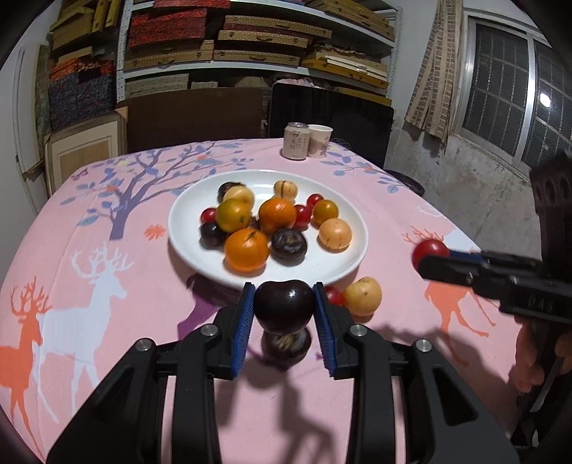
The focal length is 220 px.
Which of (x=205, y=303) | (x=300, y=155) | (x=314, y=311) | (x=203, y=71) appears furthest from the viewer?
(x=203, y=71)

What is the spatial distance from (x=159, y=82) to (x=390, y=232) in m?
1.37

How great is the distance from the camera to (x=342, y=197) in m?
0.33

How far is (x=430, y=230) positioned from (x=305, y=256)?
0.903 feet

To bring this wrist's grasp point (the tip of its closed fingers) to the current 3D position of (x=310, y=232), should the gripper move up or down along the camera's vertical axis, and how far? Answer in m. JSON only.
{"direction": "up", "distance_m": 0.038}

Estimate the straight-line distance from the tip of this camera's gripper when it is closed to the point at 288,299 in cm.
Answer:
2.3

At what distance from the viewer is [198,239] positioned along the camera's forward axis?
25.5cm

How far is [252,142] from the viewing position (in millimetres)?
596

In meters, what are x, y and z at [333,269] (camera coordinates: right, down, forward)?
(0.057, 0.039, 0.242)

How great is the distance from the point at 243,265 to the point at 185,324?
3.23 inches

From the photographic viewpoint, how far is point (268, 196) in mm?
356

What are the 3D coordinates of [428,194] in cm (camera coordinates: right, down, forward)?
(108.9, -30.6, 135.7)

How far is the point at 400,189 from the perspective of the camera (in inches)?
18.28

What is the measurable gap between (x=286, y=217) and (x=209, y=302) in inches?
5.16

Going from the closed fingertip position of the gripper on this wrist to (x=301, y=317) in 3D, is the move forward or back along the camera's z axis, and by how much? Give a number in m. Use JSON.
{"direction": "back", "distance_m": 0.022}

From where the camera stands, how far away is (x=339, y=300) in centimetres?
19.8

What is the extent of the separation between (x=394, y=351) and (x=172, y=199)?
1.185 ft

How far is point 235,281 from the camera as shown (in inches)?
7.11

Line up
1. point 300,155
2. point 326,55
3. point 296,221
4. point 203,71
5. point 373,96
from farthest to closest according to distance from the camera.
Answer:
1. point 373,96
2. point 326,55
3. point 203,71
4. point 300,155
5. point 296,221

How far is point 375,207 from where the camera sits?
39.3cm

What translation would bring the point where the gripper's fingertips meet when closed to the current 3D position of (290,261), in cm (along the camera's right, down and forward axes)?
(0.9, -0.5, 12.0)

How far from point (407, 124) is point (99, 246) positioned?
1900 mm

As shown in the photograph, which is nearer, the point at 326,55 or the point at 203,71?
the point at 203,71

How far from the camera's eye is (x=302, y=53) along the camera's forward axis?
3.464 ft

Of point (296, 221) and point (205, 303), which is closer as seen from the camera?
point (205, 303)

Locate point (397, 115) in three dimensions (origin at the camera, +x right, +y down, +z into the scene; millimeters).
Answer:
(939, -982, 1426)

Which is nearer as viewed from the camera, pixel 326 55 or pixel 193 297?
pixel 193 297
